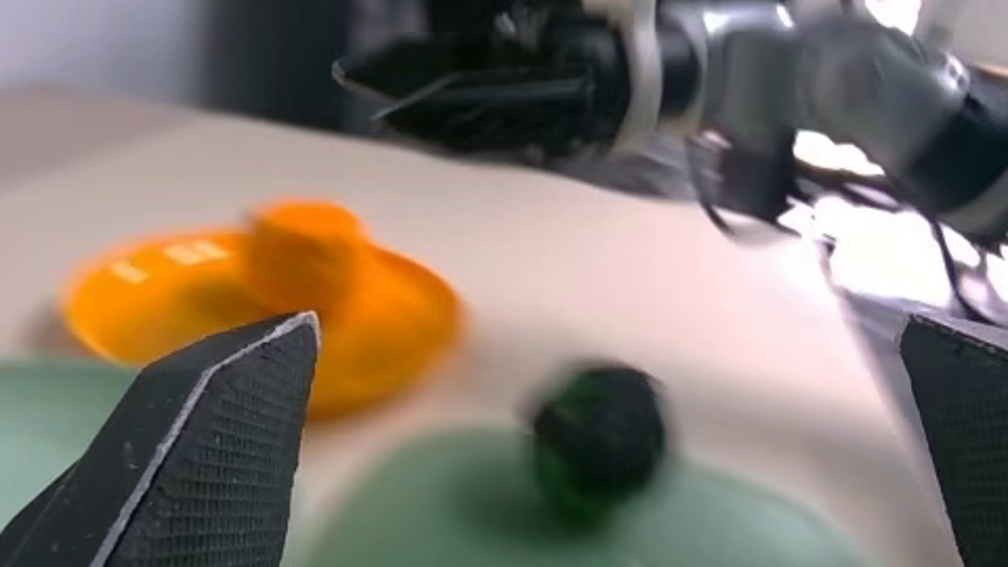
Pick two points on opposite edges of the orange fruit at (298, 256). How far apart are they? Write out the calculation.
Real size: about 6.1 cm
Endpoints: (246, 250), (362, 265)
Size in pixels = sqrt((362 - 246)^2 + (265 - 250)^2) = 117 px
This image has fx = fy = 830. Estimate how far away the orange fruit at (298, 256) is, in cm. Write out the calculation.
Distance from the camera = focal length * real size / size in pixels = 830 * 6.1 / 117 = 43.3 cm
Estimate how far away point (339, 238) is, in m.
0.440
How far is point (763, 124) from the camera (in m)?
0.385
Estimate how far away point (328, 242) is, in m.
0.436
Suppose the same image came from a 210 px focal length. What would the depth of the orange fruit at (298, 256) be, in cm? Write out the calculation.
Distance from the camera = focal length * real size / size in pixels = 210 * 6.1 / 117 = 10.9 cm
